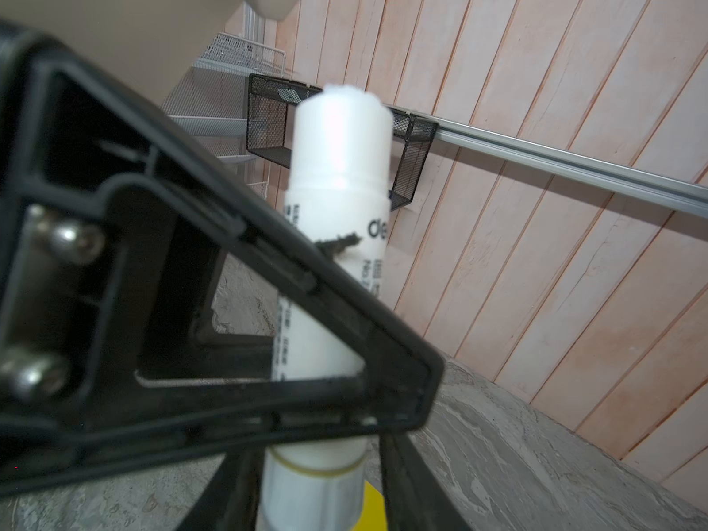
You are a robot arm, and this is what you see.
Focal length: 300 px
where's the glue stick @ (339,184) from the tool tip, lateral vertical and depth
It's 5 millimeters to the right, 73 millimeters up and 1 millimeter forward.
